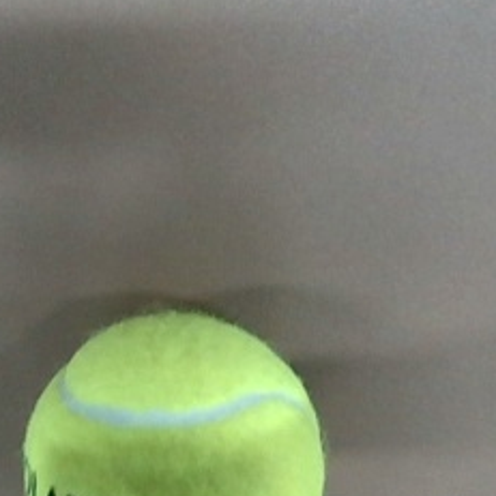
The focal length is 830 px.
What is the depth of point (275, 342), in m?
0.215
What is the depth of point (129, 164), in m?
0.201
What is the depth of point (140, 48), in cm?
19.2
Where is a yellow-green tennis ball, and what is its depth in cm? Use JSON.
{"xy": [174, 460], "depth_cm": 16.4}
